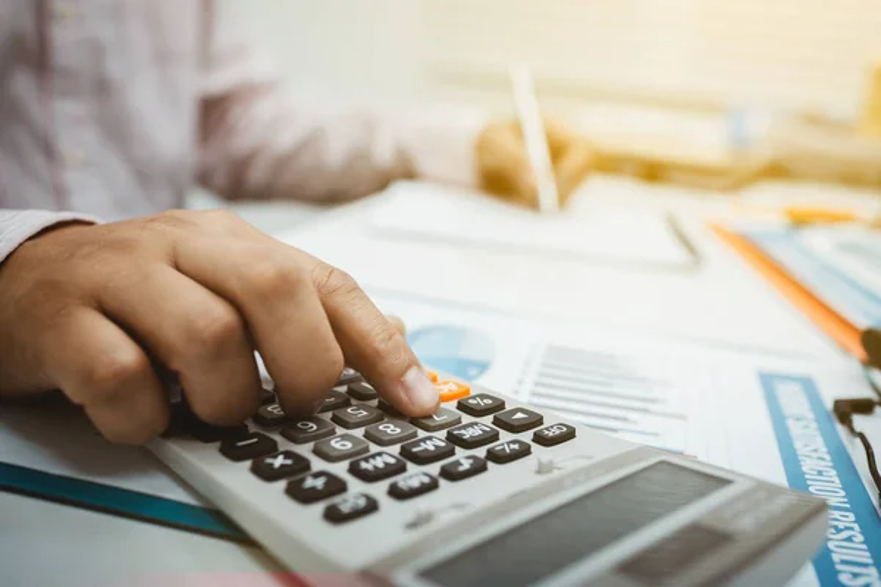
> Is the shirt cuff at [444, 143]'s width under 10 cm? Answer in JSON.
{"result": true}
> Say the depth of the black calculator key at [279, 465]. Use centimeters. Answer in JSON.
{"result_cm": 35.7}
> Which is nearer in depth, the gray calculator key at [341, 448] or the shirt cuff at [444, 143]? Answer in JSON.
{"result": "gray calculator key"}
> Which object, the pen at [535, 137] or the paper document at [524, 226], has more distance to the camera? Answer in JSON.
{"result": "pen"}
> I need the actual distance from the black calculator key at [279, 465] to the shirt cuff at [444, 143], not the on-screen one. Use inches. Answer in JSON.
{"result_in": 18.3}
